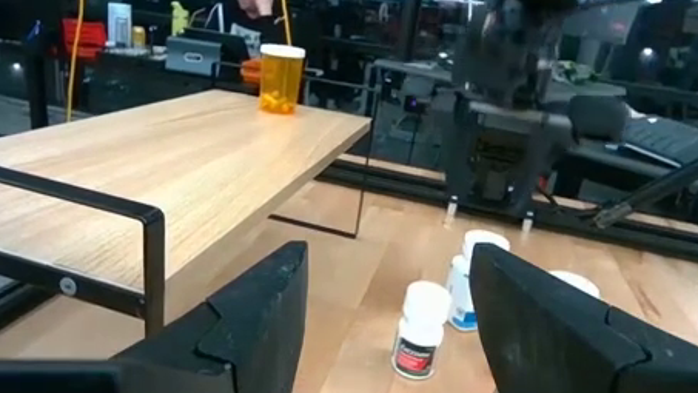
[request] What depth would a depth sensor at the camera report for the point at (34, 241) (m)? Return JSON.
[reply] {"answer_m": 0.213}
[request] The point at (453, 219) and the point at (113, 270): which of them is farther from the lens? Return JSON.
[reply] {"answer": "point at (453, 219)"}
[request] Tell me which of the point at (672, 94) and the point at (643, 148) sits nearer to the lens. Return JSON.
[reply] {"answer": "point at (643, 148)"}
